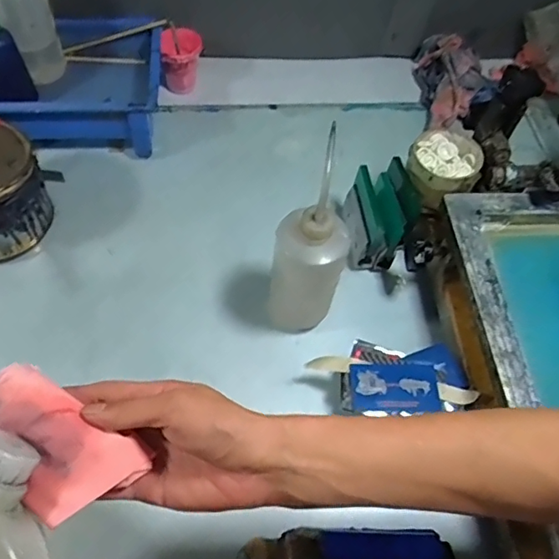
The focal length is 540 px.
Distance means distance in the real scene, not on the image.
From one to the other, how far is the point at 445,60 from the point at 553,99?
0.186 m

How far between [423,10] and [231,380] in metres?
0.619

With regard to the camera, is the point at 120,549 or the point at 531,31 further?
the point at 531,31

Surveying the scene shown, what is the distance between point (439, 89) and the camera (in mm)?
841

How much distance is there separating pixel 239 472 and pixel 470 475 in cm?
14.8

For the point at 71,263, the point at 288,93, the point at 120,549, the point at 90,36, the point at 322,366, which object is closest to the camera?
the point at 120,549

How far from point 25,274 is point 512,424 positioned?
1.845 ft

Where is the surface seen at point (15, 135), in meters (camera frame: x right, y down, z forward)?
(-0.306, -0.166, 0.617)

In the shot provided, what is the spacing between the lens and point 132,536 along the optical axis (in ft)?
1.649

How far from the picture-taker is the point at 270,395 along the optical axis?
0.603 metres

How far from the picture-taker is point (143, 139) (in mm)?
726

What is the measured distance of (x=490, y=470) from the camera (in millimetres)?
346

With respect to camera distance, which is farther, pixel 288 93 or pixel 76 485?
pixel 288 93

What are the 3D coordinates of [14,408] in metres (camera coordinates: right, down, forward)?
(-0.176, 0.085, 0.354)

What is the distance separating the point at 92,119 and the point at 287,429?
0.535 metres

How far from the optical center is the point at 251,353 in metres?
0.622

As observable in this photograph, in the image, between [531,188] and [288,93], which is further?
[288,93]

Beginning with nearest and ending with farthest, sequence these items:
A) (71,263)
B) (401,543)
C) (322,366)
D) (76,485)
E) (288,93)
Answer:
(76,485) < (401,543) < (322,366) < (71,263) < (288,93)

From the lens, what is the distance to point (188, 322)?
64.2 cm

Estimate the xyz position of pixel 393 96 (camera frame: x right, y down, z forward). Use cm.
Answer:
(20.2, -32.5, 96.0)

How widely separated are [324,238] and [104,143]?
0.425 m

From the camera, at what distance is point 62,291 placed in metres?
0.653

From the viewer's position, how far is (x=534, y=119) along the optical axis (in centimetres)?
86.0
